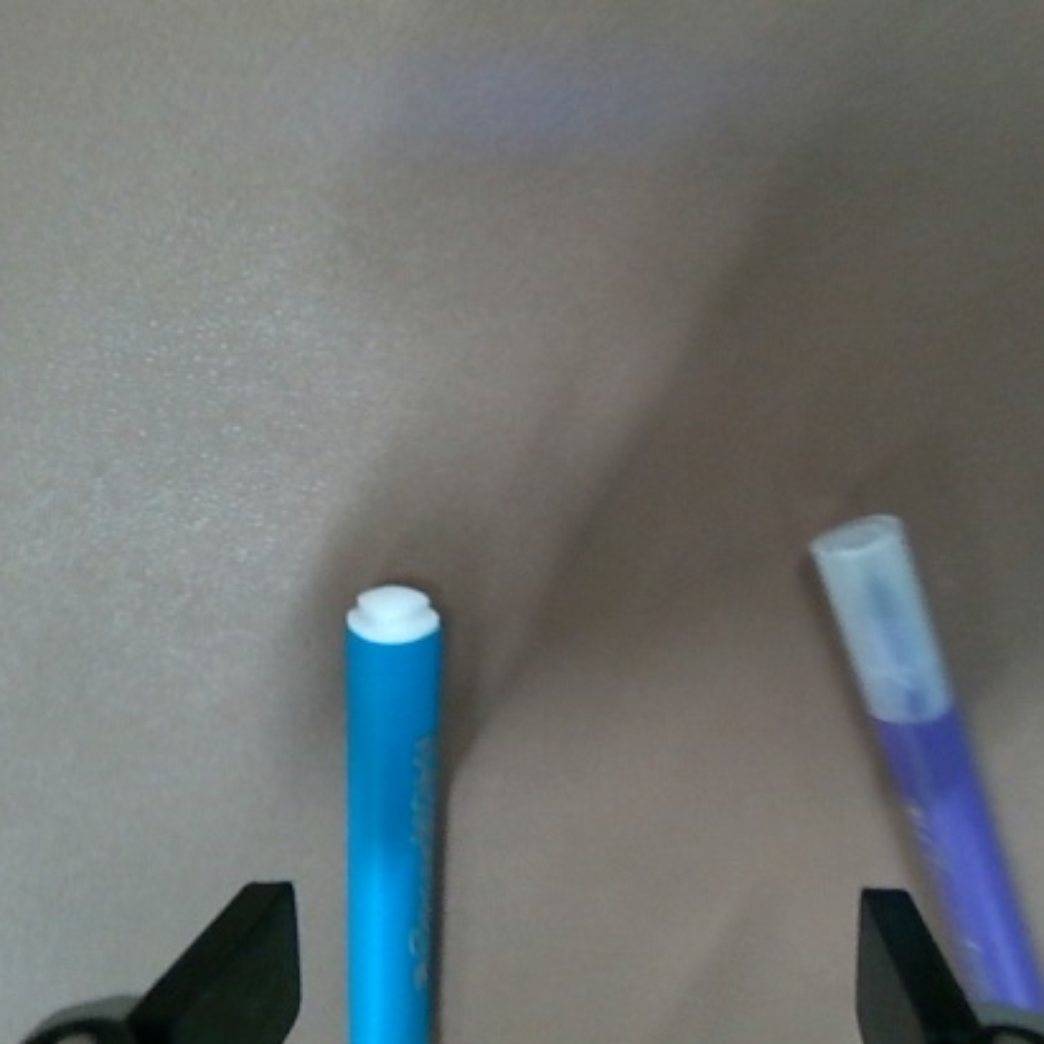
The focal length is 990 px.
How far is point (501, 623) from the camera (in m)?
0.176
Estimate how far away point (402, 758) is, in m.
0.172
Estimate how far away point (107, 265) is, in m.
0.154
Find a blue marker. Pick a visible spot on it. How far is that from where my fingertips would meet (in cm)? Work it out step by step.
Where the fingertips would meet: at (589, 913), depth ≈ 16.4 cm
Blue marker: at (397, 641), depth ≈ 16.6 cm
Forward = object depth - fingertip depth = 16.6 - 16.4 = 0.2 cm
Right of the fingertips ≈ -3.2 cm
Down from the fingertips ≈ -4.5 cm
Total distance = √(forward² + right² + down²) = √(0.2² + (-3.2)² + (-4.5)²) = 5.5 cm
